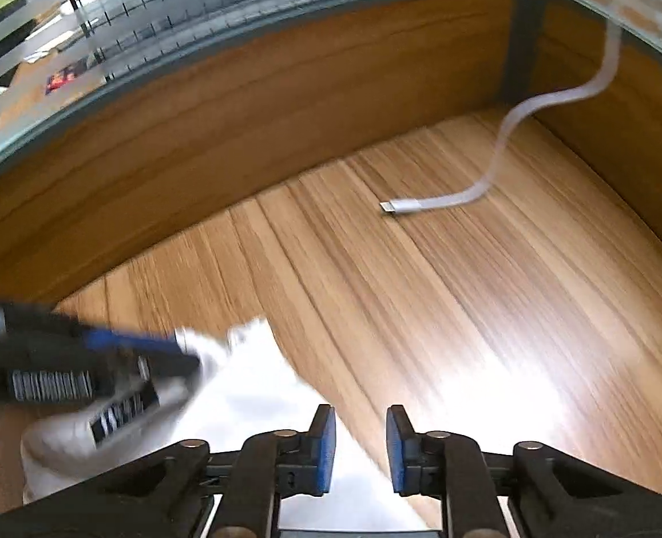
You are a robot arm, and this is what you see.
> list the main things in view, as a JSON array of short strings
["white cable", "white cloth", "black gripper jaws", "black arm part with blue on it", "wood-look floor", "wooden side panels", "metal frame"]
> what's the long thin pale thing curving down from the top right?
a flat white cable
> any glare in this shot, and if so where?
yes, on the floor at lower right
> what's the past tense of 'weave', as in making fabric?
The past tense of 'weave' in that sense is 'wove'.
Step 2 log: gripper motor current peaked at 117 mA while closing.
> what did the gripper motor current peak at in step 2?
It peaked at 117 mA while closing.
> How far from the camera would you say the surface at 506,235 is (millimeters)?
276mm
